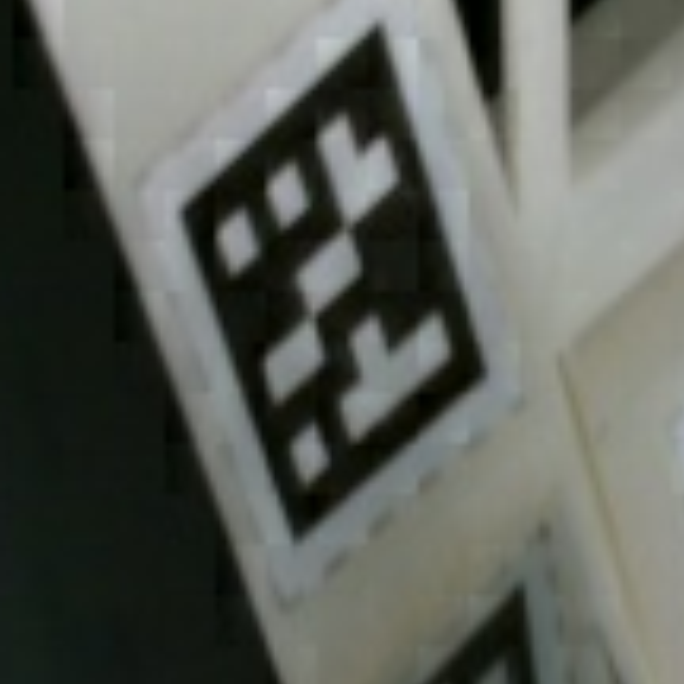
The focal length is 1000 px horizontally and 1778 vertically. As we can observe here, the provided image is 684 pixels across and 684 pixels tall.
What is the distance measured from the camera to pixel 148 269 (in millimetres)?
90

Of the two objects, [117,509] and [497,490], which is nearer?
[497,490]

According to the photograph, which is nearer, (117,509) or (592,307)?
(592,307)

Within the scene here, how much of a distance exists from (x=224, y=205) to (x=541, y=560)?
3.3cm

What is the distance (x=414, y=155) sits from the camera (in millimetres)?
87

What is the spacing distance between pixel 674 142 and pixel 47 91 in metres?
0.124

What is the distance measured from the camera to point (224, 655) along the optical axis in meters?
0.201

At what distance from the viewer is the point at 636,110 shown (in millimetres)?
96

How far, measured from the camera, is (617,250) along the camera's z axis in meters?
0.097

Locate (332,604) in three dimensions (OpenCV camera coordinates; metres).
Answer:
(-0.001, 0.014, 0.094)

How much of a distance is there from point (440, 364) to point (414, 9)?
0.059 feet

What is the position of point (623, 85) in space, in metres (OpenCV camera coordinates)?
(0.028, -0.015, 0.099)

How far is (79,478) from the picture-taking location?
197mm

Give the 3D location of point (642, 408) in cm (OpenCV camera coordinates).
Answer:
(2.8, 0.3, 9.0)

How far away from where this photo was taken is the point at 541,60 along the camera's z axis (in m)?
0.094

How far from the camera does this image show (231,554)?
198mm

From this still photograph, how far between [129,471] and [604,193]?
122mm

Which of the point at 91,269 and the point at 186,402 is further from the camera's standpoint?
the point at 91,269

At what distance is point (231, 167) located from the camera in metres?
0.088
